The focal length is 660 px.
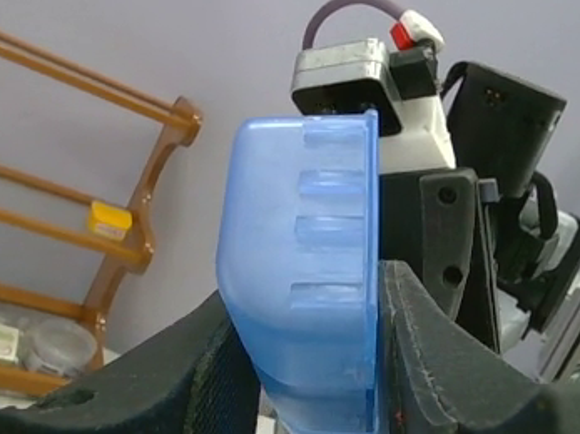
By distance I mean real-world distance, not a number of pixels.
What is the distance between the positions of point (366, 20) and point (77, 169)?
385mm

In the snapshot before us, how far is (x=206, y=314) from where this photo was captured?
109mm

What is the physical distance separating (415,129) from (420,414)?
0.226 metres

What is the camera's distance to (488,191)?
0.889ft

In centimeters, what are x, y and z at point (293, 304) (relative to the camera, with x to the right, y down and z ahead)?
(0.1, 1.2, 9.0)

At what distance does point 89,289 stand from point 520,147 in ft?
2.132

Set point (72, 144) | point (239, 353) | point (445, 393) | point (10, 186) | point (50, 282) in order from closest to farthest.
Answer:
point (445, 393)
point (239, 353)
point (10, 186)
point (72, 144)
point (50, 282)

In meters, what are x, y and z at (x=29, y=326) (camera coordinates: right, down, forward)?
(-0.283, 0.119, 0.746)

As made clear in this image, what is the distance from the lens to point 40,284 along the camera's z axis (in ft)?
2.792

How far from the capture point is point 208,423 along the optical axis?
0.087 metres

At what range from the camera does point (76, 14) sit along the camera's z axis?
76.6 centimetres

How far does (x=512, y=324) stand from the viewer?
23.50 inches

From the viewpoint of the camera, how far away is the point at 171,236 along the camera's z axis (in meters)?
0.823

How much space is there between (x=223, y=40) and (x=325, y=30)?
120 mm

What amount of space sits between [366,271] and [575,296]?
31.85 inches

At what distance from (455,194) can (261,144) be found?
178 mm

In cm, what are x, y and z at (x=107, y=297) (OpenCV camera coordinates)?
(-20.0, 8.9, 75.1)

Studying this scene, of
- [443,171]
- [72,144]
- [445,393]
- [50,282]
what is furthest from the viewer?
[50,282]

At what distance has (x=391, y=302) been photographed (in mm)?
113

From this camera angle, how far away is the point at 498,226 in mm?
383

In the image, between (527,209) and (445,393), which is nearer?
(445,393)

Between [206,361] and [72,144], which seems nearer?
[206,361]
